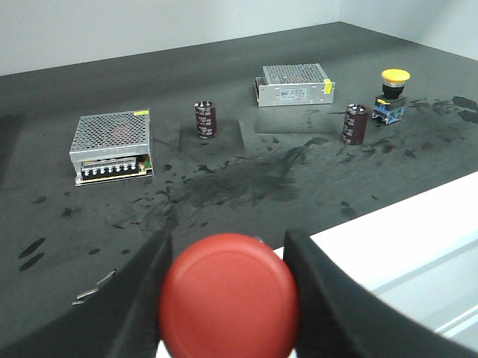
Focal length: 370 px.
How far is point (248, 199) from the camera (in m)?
0.434
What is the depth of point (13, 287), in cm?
33.9
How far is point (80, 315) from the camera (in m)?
0.072
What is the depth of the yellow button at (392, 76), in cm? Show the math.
Real size ≈ 3.9 cm
Edges: (382, 76), (410, 76)
Apparent size = 410 - 382 = 28 px
Depth = focal length · real size / apparent size = 370 · 3.9 / 28 = 51.5 cm
